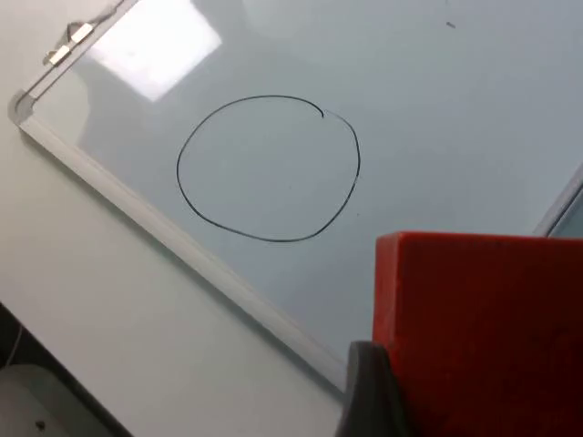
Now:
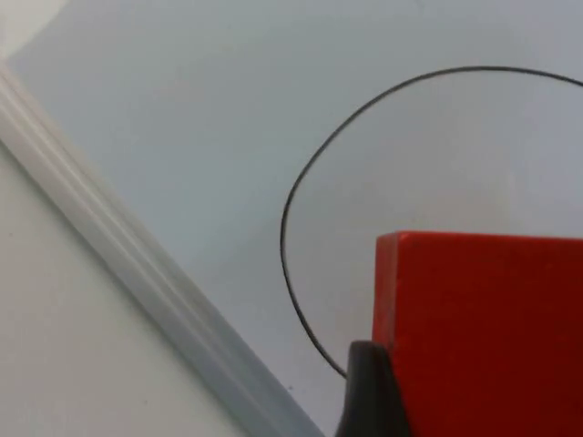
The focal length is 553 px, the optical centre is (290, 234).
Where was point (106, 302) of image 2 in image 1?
[105, 217]
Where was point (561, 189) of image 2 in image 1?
[287, 134]
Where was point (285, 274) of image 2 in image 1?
[180, 187]
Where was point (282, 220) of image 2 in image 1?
[177, 167]
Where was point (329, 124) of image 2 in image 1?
[192, 127]
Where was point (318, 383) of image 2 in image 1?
[198, 227]
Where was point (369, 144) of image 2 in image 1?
[209, 131]
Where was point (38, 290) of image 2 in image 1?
[75, 218]
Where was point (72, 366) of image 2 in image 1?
[92, 246]
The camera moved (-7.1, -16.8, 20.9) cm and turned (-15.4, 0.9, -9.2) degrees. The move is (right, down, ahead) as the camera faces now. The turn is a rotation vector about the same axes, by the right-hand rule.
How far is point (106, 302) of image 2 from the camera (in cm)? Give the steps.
Same point in image 1: (105, 217)
Lens distortion: small
With the camera's turn undone = (105, 217) rotated by (15.4, -0.9, 9.2) degrees = (103, 31)
Disparity in y = 31 − 302 = -271 px
Pixels from centre = 31 − 234 = -203 px
Depth = (focal length × move down − pixels from centre × move ahead) / disparity = (553 × (-16.8) − (-203) × 20.9) / (-271) = (-9290.4 − (-4242.7)) / (-271) = -5047.7 / (-271) = 18.6 cm
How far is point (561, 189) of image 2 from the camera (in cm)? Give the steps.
Same point in image 1: (287, 134)
Lens distortion: small
With the camera's turn undone = (287, 134) rotated by (15.4, -0.9, 9.2) degrees = (308, -31)
Disparity in x = 308 − 561 = -253 px
Pixels from centre = 308 − 290 = 18 px
Depth = (focal length × move right − pixels from centre × move ahead) / disparity = (553 × (-7.1) − 18 × 20.9) / (-253) = (-3926.3 − 376.2) / (-253) = -4302.5 / (-253) = 17.0 cm
